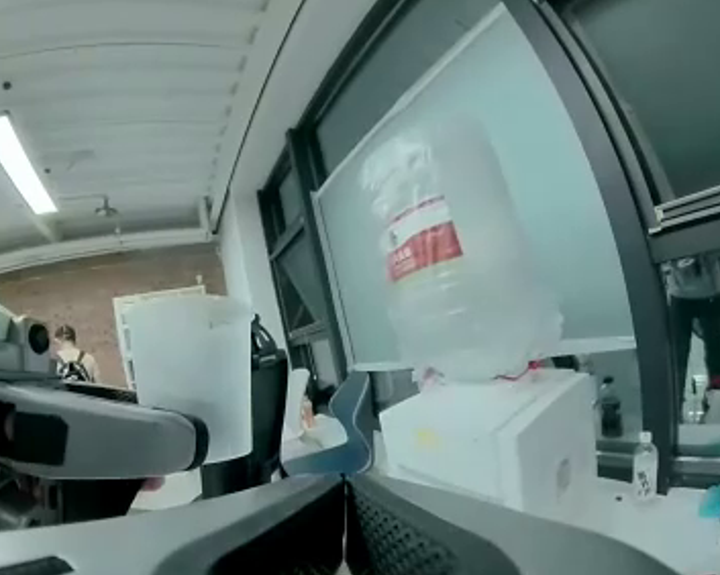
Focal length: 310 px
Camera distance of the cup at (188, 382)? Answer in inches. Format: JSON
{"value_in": 4.8}
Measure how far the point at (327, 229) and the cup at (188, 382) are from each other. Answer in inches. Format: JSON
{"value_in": 83.7}
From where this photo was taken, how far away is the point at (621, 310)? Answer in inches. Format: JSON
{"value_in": 30.0}
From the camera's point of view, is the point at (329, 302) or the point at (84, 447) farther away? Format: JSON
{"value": "point at (329, 302)"}
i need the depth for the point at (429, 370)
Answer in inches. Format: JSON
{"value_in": 21.2}
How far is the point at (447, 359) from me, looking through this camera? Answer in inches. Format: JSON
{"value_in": 19.5}
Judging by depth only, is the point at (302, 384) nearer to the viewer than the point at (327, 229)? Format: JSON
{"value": true}
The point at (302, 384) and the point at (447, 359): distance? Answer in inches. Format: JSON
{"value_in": 54.4}
